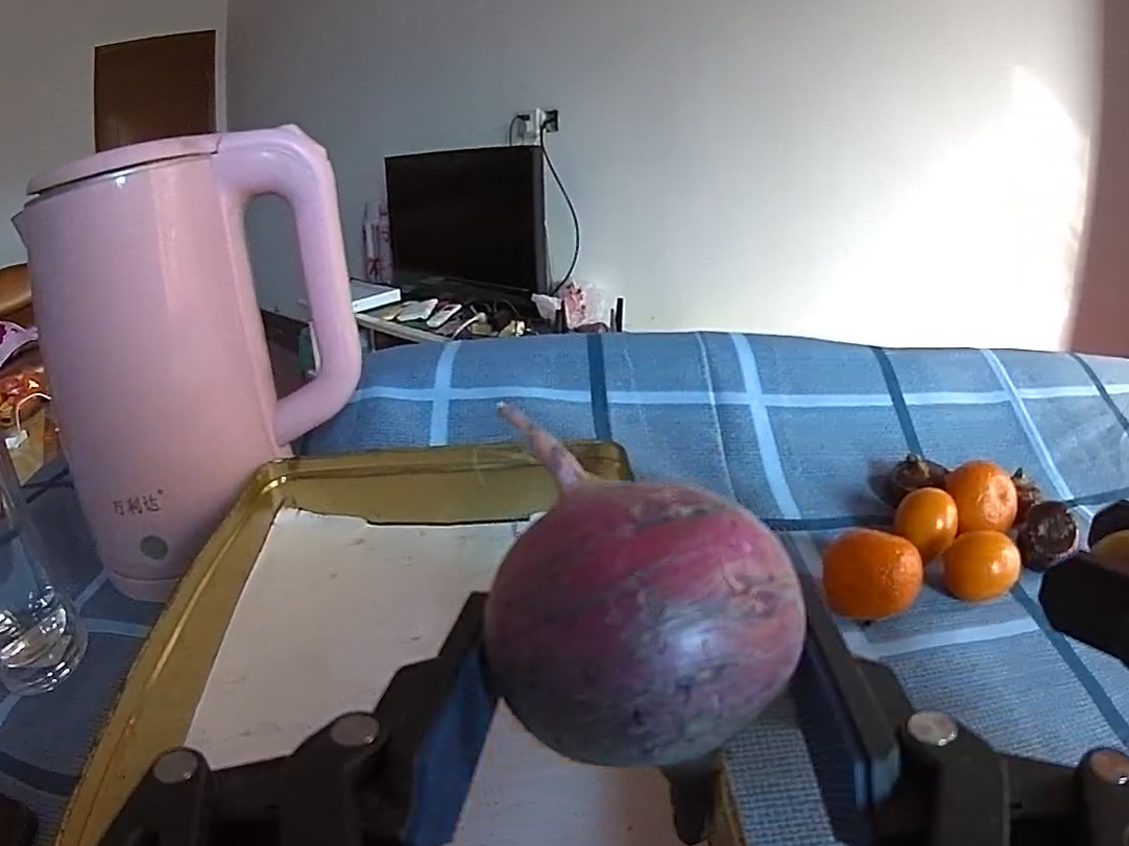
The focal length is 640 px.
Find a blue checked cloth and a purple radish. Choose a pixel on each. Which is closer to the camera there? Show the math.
Blue checked cloth: at (975, 399), depth ≈ 42.8 cm
Purple radish: at (645, 628), depth ≈ 8.0 cm
Comparison: 8.0 < 42.8
Closer to the camera: purple radish
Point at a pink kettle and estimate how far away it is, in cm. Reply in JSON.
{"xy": [182, 357], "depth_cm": 24.3}
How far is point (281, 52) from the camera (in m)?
2.52
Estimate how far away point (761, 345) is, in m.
0.45
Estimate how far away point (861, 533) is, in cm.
27.6
